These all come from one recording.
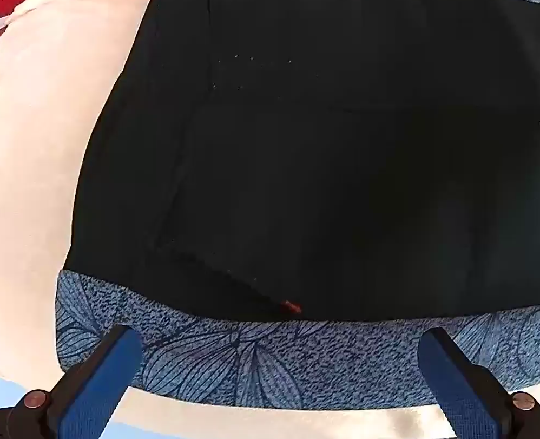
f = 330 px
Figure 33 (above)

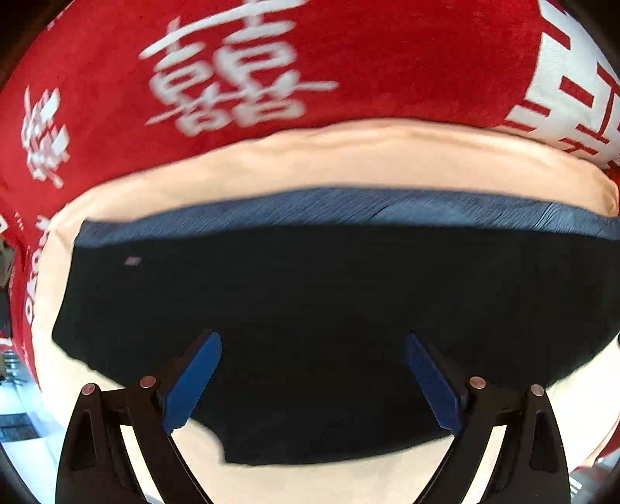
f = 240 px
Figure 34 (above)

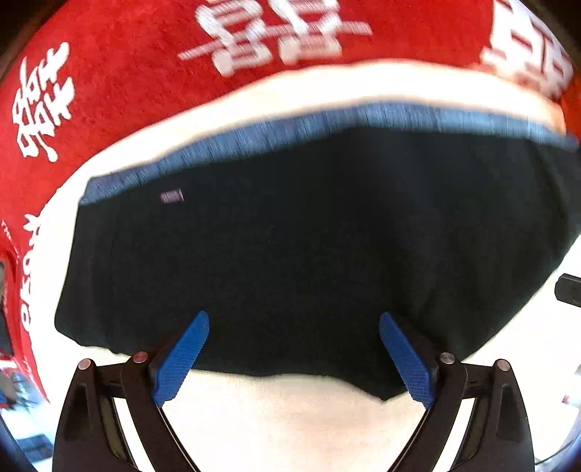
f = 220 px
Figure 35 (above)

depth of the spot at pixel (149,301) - 172 millimeters.
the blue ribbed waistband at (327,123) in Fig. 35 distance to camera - 171 millimeters.
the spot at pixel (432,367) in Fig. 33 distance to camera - 93 millimeters.
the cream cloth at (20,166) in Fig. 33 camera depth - 242 millimeters.
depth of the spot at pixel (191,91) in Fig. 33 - 205 millimeters.
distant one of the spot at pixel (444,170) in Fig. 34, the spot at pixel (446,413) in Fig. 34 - The spot at pixel (444,170) in Fig. 34.
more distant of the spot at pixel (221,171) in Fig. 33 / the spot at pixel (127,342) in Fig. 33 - The spot at pixel (221,171) in Fig. 33.
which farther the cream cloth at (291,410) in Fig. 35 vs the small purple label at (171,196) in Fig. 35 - The small purple label.
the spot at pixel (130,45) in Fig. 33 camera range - 251 millimeters.
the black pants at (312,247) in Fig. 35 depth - 155 millimeters.
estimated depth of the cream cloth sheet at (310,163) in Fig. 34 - 249 millimeters.
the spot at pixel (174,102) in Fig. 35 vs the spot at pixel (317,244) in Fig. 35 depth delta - 79 millimeters.
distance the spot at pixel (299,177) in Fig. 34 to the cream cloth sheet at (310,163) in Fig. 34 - 21 millimeters.
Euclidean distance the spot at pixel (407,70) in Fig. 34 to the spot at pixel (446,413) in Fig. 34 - 283 millimeters.
